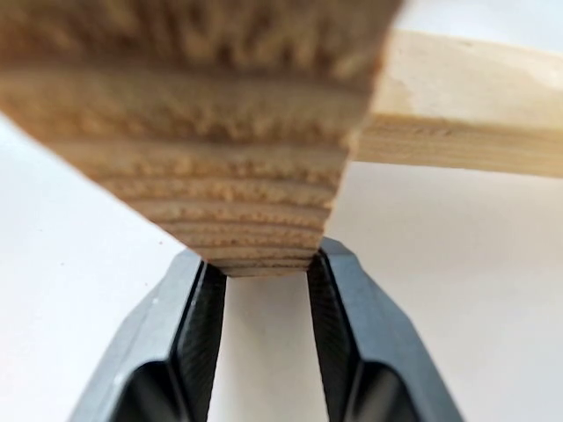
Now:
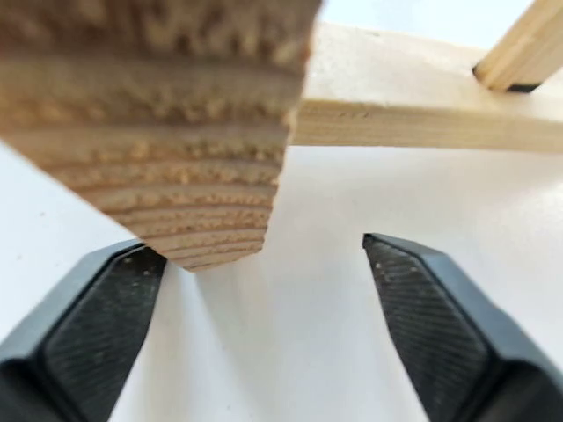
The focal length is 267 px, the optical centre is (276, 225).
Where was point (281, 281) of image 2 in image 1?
hidden
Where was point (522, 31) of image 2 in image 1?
out of view
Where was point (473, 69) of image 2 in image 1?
out of view
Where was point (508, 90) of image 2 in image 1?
out of view
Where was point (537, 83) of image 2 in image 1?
out of view
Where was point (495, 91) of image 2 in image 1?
out of view
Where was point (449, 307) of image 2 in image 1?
on the gripper
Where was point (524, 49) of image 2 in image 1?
out of view
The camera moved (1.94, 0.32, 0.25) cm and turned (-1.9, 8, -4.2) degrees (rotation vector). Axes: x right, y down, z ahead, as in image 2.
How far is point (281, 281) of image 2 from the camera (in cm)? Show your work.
Same point in image 1: hidden, so can't triangulate
Depth ≈ 9.7 cm
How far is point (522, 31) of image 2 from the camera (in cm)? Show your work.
Same point in image 1: out of view, so can't triangulate
Depth ≈ 7.8 cm
